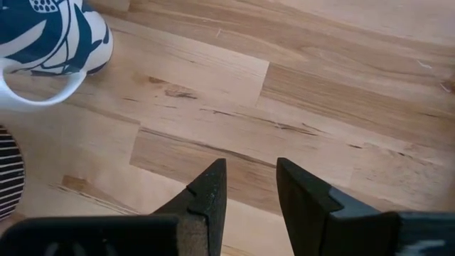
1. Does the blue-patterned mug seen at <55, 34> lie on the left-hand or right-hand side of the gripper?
left
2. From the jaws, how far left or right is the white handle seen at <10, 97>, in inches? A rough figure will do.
Around 6 in left.
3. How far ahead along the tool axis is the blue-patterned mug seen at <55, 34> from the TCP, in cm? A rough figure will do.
Around 7 cm forward.
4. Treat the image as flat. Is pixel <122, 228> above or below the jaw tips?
Pixel <122, 228> appears below the jaw tips in the image.
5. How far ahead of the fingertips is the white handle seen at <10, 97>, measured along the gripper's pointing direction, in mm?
40 mm more.
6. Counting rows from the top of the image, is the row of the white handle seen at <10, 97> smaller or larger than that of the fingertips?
The row number is smaller for the white handle seen at <10, 97>.
